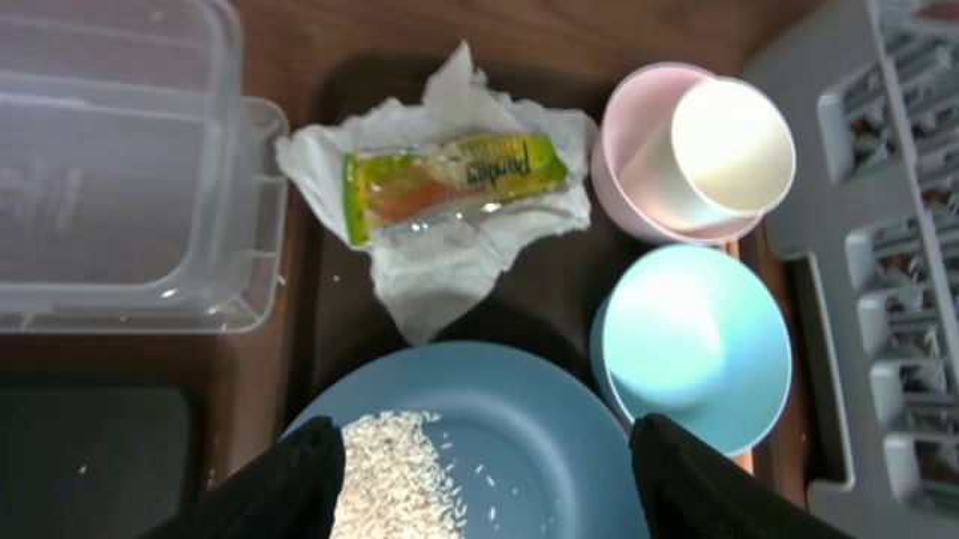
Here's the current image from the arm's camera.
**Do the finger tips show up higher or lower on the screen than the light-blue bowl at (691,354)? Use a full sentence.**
In the picture, the finger tips appear lower than the light-blue bowl at (691,354).

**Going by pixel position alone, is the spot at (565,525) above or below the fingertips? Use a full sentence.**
The spot at (565,525) appears below the fingertips in the shot.

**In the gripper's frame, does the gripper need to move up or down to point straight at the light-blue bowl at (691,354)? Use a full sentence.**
For pointing at the light-blue bowl at (691,354), the required vertical shift in the end effector's frame is down.

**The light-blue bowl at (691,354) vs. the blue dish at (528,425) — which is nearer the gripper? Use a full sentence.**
Between the blue dish at (528,425) and the light-blue bowl at (691,354), the end-of-arm tool is nearest to the blue dish.

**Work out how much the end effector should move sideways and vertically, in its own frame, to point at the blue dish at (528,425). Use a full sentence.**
The alignment correction needed for the blue dish at (528,425) in the tool frame is 2.6 cm right and 12.9 cm down.

